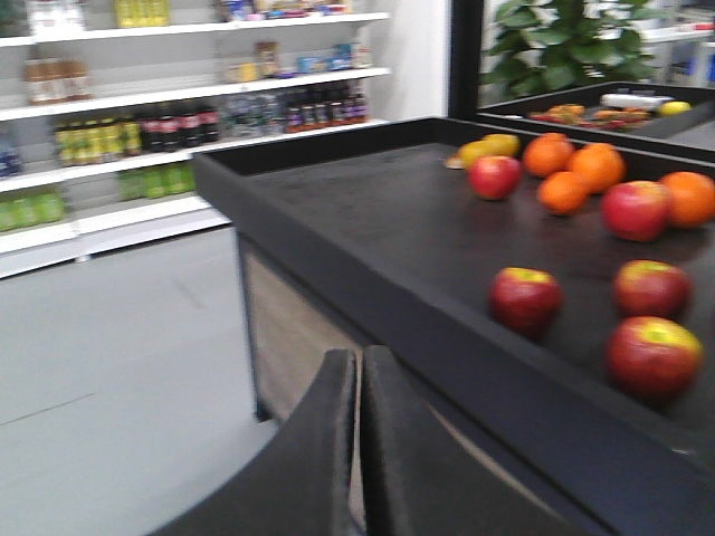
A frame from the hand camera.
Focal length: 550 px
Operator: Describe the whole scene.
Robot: The scene looks like a grocery store, with a black display stand holding red and orange fruit on the right. White shelves stocked with bottles and other goods stand against the back wall on the left, above a pale grey floor. A leafy green plant is in the background at the upper right, and dark gripper fingers reach up from the bottom edge.
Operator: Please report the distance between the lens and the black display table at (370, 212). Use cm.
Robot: 105.2 cm
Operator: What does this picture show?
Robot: A dark gripper is in front of a black display stand with fruit on it, in what looks like a grocery store.
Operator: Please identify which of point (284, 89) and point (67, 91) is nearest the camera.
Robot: Point (67, 91)
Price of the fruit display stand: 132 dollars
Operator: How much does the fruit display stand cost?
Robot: The fruit display stand costs 132 dollars.
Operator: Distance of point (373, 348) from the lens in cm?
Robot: 11.4 cm
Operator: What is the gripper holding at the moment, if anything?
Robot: Nothing, it's empty
